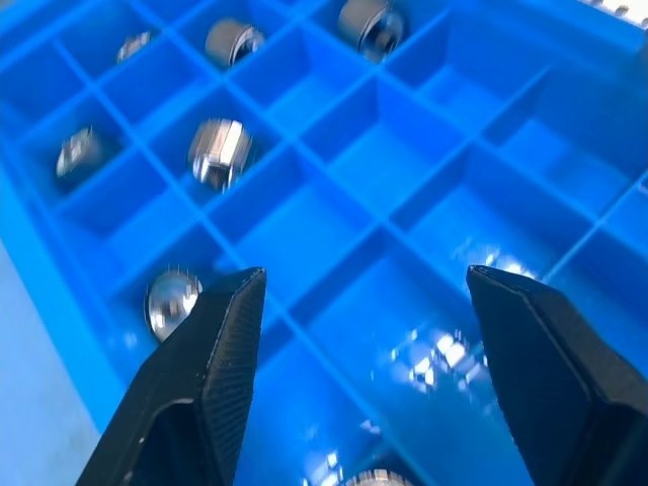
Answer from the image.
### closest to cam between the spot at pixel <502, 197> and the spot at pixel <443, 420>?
the spot at pixel <443, 420>

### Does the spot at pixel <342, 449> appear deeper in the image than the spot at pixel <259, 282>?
yes

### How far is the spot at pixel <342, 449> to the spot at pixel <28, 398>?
about 15.5 cm

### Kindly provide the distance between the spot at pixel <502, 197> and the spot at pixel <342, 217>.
about 6.9 cm

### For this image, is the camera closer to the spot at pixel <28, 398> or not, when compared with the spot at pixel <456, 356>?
no

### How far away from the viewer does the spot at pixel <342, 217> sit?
about 18.1 cm

